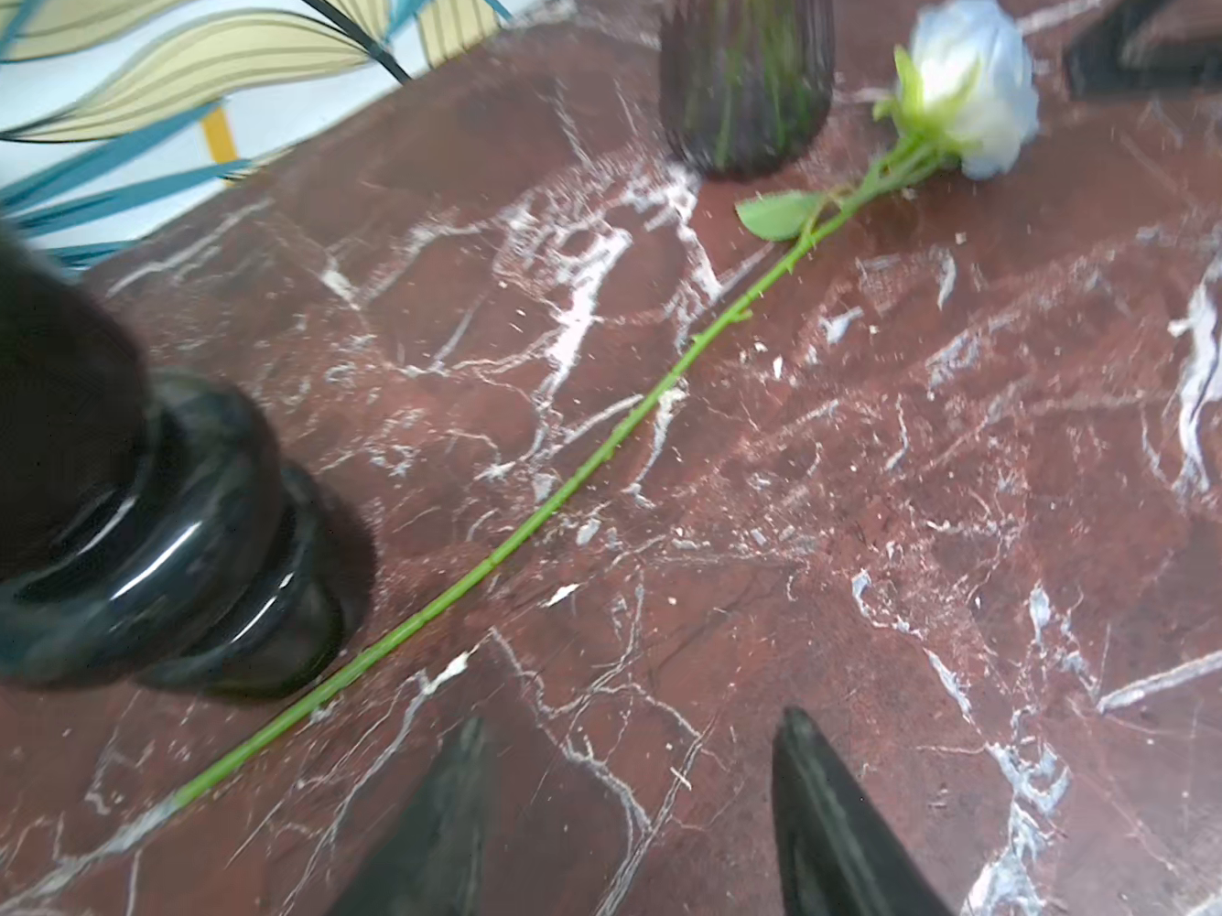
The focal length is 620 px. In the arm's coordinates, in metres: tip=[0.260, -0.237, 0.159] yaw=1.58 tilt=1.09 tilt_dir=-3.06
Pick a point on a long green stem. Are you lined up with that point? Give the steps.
Long green stem: pixel (903, 164)
Where the gripper would land if lowered straight down: (687, 802)
Gap right in the image ~ 0.138 m
Gap up in the image ~ 0.281 m
Image right, in the arm's axes = (cos(yaw), sin(yaw)) = (cos(1.58), sin(1.58)) = (-0.009, 1.000)
Image up, in the arm's axes = (-sin(yaw), cos(yaw)) = (-1.000, -0.009)
Move = gap right * image right + gap up * image up = 0.138 * (-0.009, 1.000) + 0.281 * (-1.000, -0.009) = (-0.282, 0.135) m
Target = tip + move = (0.260, -0.237) + (-0.282, 0.135) = (-0.022, -0.102) m
Length of the move = sqrt((-0.282)**2 + 0.135**2) = 0.313 m
Lined up (within 0.02 m)? 0.313 >= 0.02, so no
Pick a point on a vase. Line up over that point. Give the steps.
Vase: pixel (745, 60)
Where the gripper would land if lowered straight down: (687, 802)
Gap right in the image ~ 0.051 m
Gap up in the image ~ 0.302 m
Image right, in the arm's axes = (cos(yaw), sin(yaw)) = (cos(1.58), sin(1.58)) = (-0.009, 1.000)
Image up, in the arm's axes = (-sin(yaw), cos(yaw)) = (-1.000, -0.009)
Move = gap right * image right + gap up * image up = 0.051 * (-0.009, 1.000) + 0.302 * (-1.000, -0.009) = (-0.302, 0.048) m
Target = tip + move = (0.260, -0.237) + (-0.302, 0.048) = (-0.042, -0.189) m
Length of the move = sqrt((-0.302)**2 + 0.048**2) = 0.306 m
Lined up already (within 0.02 m)? 0.306 >= 0.02, so no
